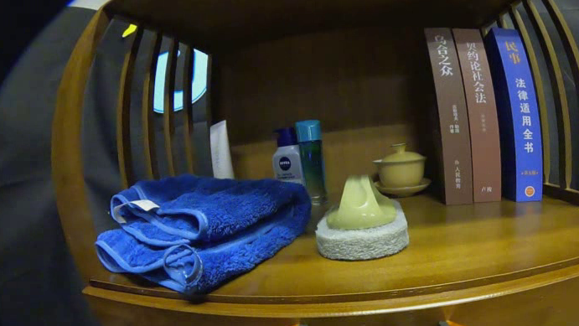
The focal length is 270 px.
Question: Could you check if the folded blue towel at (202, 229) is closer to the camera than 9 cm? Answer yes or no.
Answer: No.

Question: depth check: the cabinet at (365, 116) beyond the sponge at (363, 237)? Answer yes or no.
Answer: Yes.

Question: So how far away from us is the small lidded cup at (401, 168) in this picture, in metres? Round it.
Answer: I'd say 0.35 m.

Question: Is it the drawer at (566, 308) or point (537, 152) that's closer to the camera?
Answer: The drawer at (566, 308) is closer to the camera.

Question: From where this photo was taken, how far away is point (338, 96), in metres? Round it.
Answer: Roughly 0.47 m.

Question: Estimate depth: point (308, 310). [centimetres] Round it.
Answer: I'd say 12 cm.

